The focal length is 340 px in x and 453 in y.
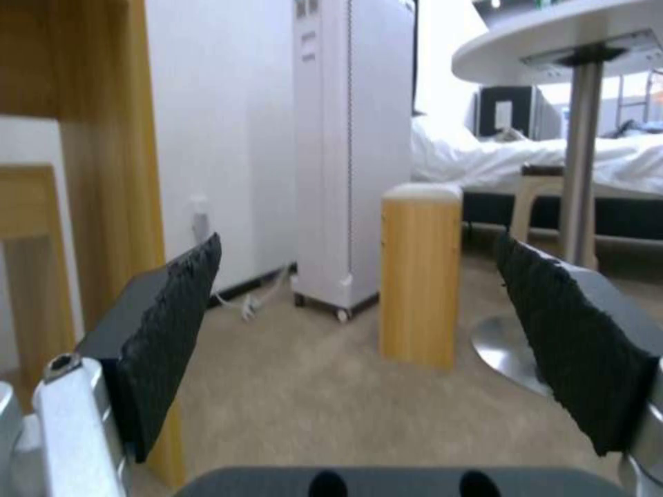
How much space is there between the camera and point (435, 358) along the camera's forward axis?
1.057 metres

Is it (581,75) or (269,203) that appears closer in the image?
(581,75)

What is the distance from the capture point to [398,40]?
4.764 feet

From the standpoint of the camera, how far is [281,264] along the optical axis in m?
1.930

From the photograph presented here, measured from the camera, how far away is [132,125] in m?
0.575

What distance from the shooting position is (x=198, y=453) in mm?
761

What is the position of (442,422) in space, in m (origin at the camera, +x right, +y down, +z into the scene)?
(0.278, 0.335, 0.846)

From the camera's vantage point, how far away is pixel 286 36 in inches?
72.05

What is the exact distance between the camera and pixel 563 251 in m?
1.034

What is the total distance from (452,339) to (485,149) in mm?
1374

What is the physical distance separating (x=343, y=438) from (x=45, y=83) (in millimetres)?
923

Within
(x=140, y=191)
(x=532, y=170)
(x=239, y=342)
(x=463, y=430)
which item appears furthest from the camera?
(x=532, y=170)

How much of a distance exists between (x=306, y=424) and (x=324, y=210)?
0.687 meters

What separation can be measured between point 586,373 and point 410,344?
3.434ft

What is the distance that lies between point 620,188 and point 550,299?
91.18 inches

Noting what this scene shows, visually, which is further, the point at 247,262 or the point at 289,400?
the point at 247,262

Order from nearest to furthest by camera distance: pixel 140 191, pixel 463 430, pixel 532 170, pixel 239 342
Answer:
1. pixel 140 191
2. pixel 463 430
3. pixel 239 342
4. pixel 532 170

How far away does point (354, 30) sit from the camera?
48.05 inches

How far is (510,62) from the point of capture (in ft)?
3.343

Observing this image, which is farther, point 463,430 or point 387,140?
point 387,140

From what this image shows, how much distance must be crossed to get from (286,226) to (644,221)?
2021 mm

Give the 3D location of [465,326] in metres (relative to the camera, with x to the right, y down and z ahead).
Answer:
(0.524, 0.239, 1.323)

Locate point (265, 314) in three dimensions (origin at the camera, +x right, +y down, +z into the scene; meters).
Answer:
(-0.295, 0.224, 1.473)
